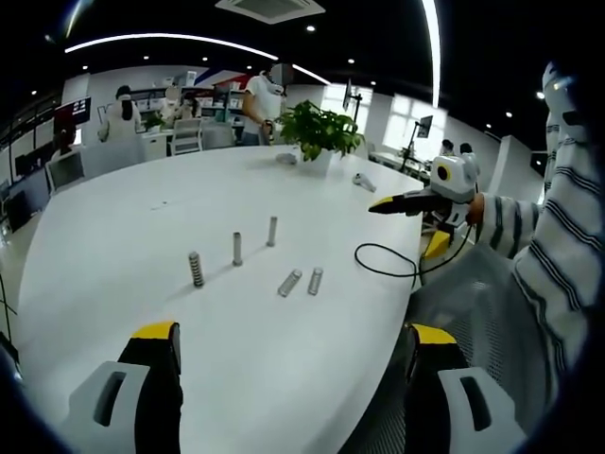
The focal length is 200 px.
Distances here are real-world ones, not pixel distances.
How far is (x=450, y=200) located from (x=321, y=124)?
0.639m

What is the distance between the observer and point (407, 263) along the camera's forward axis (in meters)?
0.405

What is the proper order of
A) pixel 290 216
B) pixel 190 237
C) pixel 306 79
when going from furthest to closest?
1. pixel 306 79
2. pixel 290 216
3. pixel 190 237

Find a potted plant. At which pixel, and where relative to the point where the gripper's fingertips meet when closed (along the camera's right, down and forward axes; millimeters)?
(320,132), offset (94, -484, 632)

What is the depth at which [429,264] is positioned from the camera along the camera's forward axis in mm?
960

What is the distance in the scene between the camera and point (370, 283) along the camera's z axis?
33.1 centimetres

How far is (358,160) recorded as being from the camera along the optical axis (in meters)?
1.674

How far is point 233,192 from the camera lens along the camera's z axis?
566mm

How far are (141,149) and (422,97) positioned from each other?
19.754ft

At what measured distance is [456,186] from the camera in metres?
0.223

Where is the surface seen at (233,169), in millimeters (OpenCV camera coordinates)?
(-263, -273, 770)

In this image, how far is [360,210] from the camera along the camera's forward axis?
2.006 ft

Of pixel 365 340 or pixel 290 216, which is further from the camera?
pixel 290 216

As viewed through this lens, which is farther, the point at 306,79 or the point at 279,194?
the point at 306,79

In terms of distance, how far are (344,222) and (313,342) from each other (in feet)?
1.161

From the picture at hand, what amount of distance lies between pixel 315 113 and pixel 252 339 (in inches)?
32.83

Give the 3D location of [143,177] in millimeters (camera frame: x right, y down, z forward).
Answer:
(-610, -230, 593)

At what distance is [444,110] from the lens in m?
3.366
